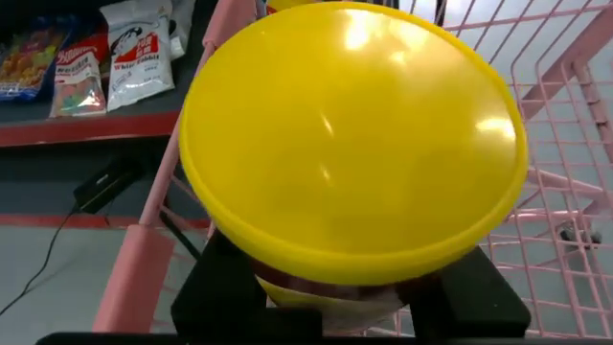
Distance of the spot at pixel [22, 51] from the lens, in cm?
Answer:
65.9 cm
Looking at this photo, what's the depth of the spot at pixel [133, 250], in cm?
Answer:
16.0 cm
Taking depth into account, what's the distance between the spot at pixel [141, 147] and the spot at pixel [22, 51], in cm?
Answer:
41.2 cm
